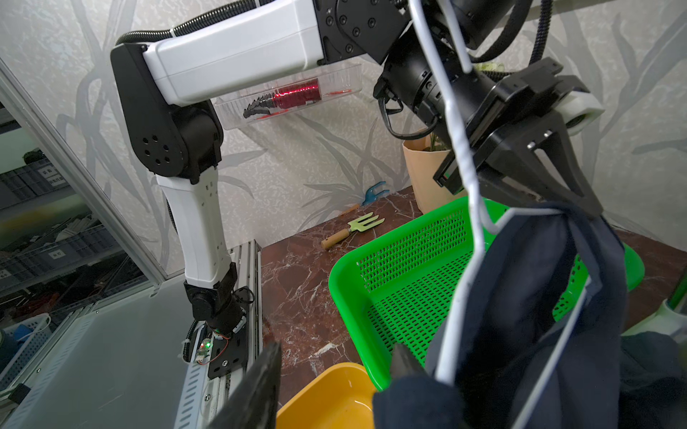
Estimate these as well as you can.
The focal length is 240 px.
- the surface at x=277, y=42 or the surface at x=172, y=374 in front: The surface at x=277, y=42
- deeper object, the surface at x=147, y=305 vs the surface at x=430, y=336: The surface at x=147, y=305
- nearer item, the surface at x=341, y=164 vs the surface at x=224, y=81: The surface at x=224, y=81
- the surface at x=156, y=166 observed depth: 27.9 centimetres
